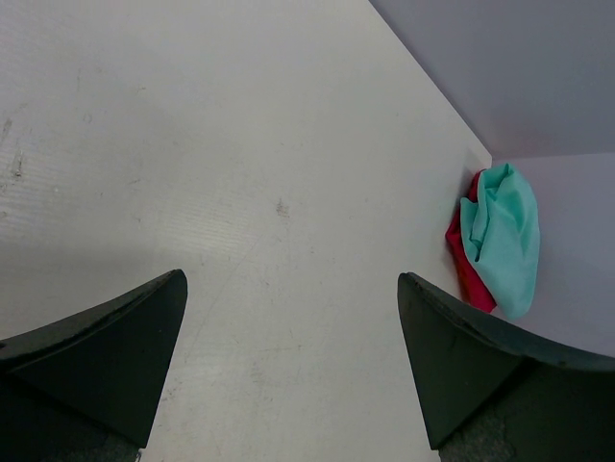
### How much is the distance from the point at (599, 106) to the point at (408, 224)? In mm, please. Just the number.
344

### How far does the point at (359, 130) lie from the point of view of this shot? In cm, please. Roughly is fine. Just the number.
42

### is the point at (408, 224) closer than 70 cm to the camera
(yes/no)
Yes

